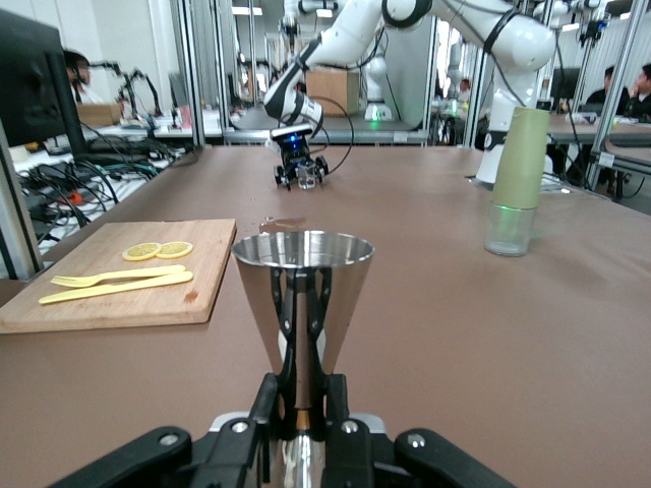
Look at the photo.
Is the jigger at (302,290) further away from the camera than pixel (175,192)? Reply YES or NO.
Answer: NO
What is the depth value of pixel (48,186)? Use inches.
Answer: That's 37.3 inches.
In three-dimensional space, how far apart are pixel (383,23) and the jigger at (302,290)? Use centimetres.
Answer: It's about 108.5 centimetres.
